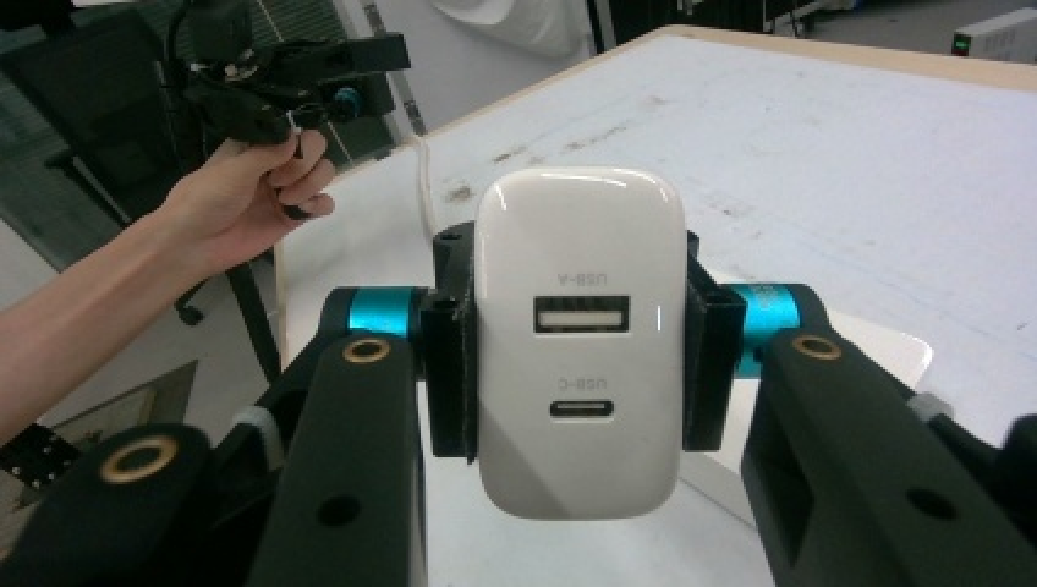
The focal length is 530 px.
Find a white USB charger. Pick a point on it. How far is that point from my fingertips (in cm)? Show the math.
Where the fingertips would meet: pixel (559, 323), depth: about 11.2 cm
White USB charger: pixel (578, 336), depth: about 8.9 cm
Forward = object depth - fingertip depth = 8.9 - 11.2 = -2.3 cm
Right of the fingertips: about 0.1 cm
Down from the fingertips: about 0.1 cm
Total distance = sqrt(forward^2 + right^2 + down^2) = sqrt((-2.3)^2 + 0.1^2 + 0.1^2) = 2.3 cm
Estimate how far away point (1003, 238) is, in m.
0.255
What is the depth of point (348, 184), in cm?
58.7
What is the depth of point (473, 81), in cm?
194.6
